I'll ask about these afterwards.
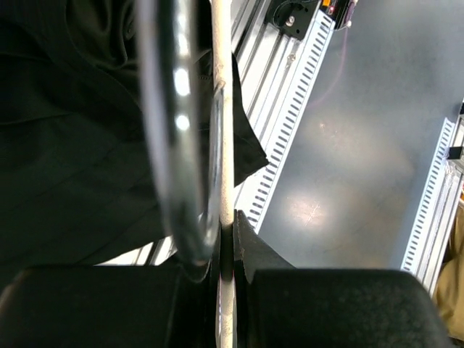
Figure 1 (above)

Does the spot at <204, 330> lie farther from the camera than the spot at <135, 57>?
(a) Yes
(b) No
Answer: b
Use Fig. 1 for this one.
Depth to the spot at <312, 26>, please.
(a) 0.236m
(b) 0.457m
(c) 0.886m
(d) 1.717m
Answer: b
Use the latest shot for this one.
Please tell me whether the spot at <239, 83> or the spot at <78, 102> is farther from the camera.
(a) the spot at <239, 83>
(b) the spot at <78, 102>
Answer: a
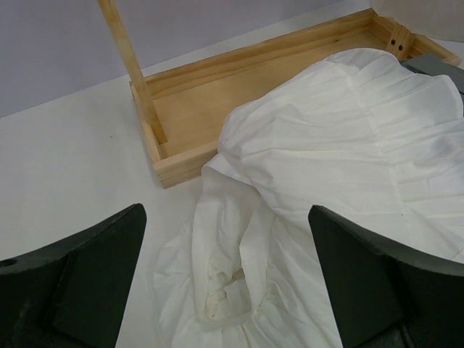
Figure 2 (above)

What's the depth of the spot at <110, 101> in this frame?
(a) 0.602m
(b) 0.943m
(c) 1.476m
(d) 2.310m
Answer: a
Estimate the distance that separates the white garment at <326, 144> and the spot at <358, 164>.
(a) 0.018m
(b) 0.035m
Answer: b
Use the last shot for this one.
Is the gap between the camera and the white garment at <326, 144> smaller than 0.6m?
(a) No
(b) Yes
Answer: b
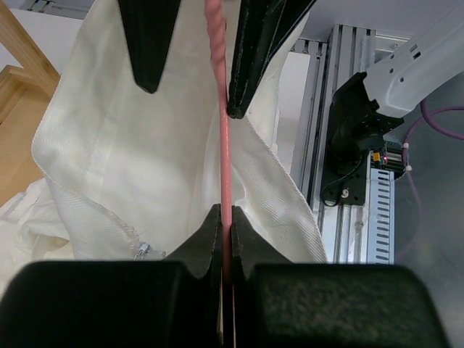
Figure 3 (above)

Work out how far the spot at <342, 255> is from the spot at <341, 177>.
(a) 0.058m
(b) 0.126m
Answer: b
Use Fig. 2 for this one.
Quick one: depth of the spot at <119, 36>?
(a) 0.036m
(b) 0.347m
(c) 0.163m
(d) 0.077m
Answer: b
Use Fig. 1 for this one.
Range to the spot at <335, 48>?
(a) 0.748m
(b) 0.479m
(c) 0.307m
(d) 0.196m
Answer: b
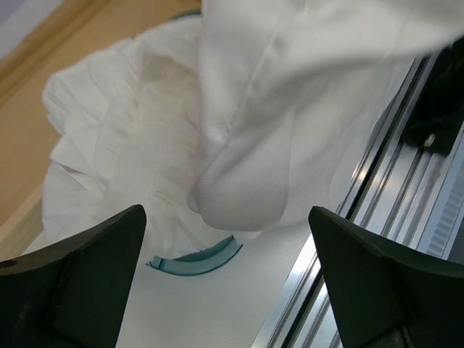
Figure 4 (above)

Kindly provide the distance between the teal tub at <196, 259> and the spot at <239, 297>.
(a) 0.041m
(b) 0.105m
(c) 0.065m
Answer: b
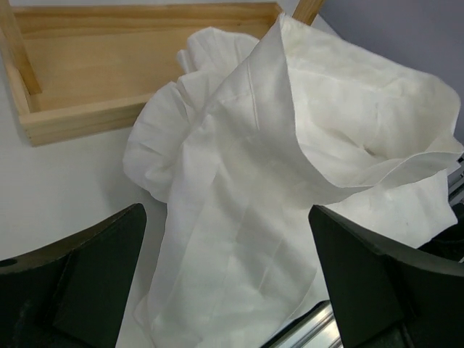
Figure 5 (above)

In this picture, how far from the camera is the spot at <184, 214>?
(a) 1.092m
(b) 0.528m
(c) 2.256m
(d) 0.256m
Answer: d
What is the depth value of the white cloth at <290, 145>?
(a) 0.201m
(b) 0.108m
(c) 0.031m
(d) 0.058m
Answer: a
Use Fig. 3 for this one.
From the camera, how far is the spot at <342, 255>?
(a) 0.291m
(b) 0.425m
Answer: b
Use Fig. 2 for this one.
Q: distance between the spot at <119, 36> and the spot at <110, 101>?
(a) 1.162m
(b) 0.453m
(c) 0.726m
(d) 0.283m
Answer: d
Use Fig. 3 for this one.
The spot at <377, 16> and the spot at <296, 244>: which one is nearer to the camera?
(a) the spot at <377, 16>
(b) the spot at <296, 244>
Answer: b
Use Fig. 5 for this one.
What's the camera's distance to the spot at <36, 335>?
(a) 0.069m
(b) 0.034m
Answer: a
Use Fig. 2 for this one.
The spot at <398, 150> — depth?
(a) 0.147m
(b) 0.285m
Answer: b
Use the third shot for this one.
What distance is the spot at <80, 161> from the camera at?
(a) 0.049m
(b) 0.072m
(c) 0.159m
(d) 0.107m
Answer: c
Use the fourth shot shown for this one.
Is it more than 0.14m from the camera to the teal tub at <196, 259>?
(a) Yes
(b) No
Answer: a
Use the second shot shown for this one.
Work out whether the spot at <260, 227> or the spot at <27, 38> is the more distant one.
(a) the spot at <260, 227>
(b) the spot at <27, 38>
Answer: b
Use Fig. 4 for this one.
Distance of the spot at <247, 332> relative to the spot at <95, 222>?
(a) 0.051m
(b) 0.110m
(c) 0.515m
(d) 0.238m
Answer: d
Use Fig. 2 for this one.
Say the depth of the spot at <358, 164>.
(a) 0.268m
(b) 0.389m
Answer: a
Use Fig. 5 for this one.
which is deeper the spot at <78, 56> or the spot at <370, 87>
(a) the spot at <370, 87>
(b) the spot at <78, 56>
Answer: b
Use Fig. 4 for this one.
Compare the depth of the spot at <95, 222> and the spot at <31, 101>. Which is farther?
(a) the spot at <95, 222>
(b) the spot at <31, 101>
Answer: b
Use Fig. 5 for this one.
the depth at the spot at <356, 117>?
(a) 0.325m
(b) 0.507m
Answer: a
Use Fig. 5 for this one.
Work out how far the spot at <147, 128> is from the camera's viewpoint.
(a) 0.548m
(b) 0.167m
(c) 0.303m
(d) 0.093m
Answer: c
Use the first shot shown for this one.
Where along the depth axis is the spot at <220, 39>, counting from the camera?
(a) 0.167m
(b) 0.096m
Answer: b
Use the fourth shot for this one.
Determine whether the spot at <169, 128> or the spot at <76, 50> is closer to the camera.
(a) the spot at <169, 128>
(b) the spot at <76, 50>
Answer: a
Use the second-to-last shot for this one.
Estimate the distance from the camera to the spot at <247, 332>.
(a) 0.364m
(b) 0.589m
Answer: a
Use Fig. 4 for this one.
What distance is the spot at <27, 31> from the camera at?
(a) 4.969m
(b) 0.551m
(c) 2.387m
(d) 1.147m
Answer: b
